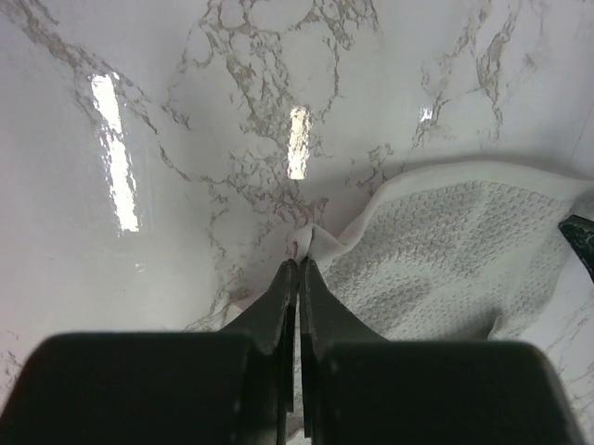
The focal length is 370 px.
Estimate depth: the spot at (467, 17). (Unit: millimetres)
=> 149
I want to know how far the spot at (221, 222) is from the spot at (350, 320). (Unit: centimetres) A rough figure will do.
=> 9
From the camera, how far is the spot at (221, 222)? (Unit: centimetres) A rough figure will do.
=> 16
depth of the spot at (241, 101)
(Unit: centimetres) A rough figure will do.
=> 14
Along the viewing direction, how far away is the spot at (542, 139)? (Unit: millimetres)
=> 189
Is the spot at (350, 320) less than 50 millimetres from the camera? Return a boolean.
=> False
